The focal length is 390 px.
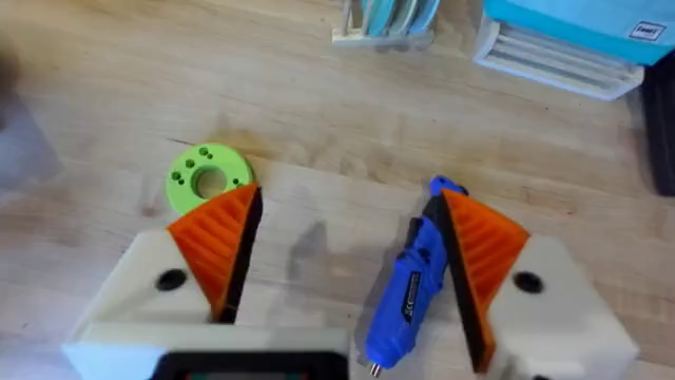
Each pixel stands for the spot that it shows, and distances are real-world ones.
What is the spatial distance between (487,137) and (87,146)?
467mm

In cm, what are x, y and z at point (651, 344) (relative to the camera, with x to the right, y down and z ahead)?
(34.6, 17.9, 43.1)

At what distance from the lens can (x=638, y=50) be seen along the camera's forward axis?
430 millimetres

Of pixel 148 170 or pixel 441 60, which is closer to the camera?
pixel 148 170

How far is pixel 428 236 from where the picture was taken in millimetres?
398

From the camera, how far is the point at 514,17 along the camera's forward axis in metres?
0.434

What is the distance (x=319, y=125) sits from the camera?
18.07 inches

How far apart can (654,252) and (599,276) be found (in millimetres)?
77

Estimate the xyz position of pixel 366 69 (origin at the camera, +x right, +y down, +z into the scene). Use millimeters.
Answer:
(30, -144, 480)

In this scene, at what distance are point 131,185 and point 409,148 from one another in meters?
0.319

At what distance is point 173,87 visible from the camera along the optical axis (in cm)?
45.6

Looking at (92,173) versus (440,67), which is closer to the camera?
(92,173)

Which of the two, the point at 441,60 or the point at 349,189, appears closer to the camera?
the point at 349,189

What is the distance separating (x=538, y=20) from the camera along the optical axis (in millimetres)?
430

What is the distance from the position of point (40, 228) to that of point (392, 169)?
389 mm

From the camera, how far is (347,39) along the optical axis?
47.3 centimetres

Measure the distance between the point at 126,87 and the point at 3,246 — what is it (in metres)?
0.212

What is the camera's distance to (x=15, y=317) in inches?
15.33

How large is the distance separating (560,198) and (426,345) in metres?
0.236

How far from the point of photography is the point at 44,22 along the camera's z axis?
46.4 centimetres

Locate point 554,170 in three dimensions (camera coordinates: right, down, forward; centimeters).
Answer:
(25.8, -1.7, 46.9)
